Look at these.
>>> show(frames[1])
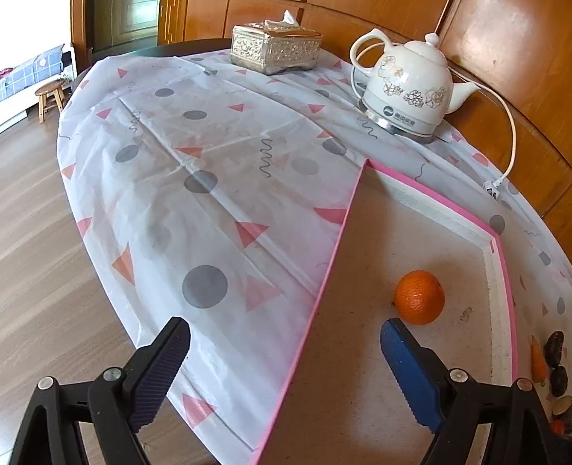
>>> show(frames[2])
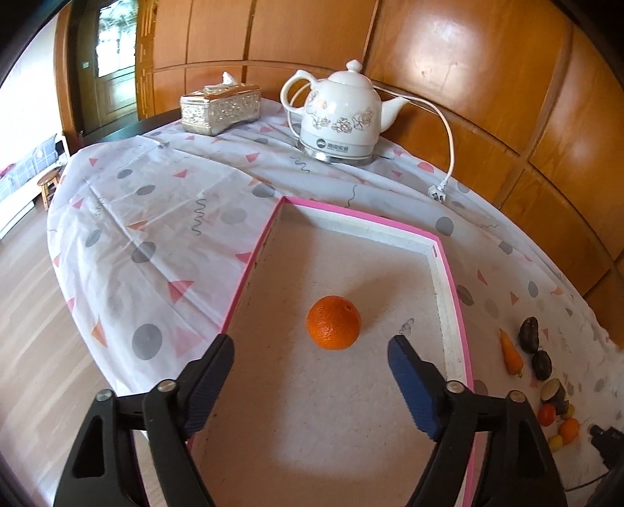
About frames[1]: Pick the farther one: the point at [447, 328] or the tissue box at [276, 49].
The tissue box at [276, 49]
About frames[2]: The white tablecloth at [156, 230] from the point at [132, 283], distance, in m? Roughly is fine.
Roughly 0.08 meters
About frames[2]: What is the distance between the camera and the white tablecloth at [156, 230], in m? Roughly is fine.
Roughly 0.23 meters
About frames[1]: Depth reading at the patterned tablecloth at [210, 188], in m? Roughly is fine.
Roughly 0.22 meters
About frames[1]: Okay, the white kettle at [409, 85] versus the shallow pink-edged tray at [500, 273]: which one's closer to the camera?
The shallow pink-edged tray
